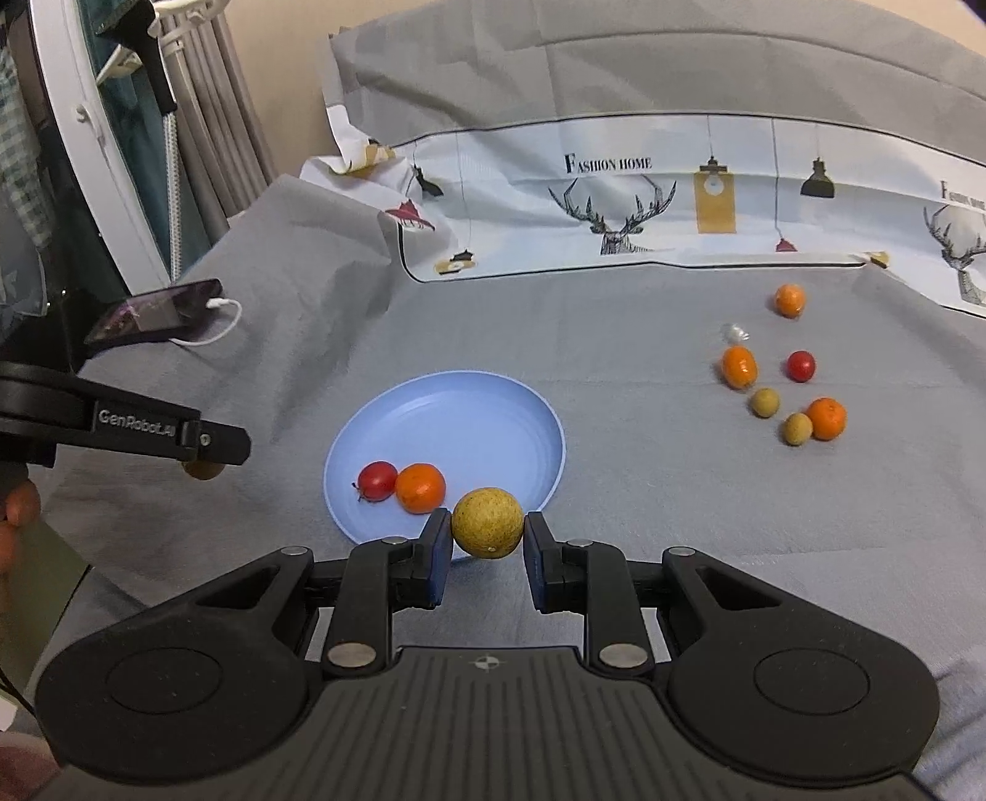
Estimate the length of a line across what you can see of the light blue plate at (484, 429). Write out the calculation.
True span ~ 20.3 cm
Edges: (324, 477), (561, 425)
Span in pixels = sqrt((561 - 324)**2 + (477 - 425)**2) = 243 px
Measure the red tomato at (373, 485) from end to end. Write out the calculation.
True span ~ 3.4 cm
Edges: (370, 501), (379, 461)
Span in pixels = sqrt((379 - 370)**2 + (501 - 461)**2) = 41 px
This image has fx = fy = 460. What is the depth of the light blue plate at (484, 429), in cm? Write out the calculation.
Distance from the camera = focal length * true span / span in pixels = 460 * 20.3 / 243 = 38.4 cm
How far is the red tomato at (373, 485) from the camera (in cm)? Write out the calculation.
Distance from the camera = focal length * true span / span in pixels = 460 * 3.4 / 41 = 38.1 cm
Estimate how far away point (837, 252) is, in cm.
49.9
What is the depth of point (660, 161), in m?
0.56
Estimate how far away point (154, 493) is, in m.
0.28
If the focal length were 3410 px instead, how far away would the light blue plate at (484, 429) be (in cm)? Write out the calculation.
Distance from the camera = focal length * true span / span in pixels = 3410 * 20.3 / 243 = 284.9 cm
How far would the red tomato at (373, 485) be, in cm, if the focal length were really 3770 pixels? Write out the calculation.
Distance from the camera = focal length * true span / span in pixels = 3770 * 3.4 / 41 = 312.6 cm
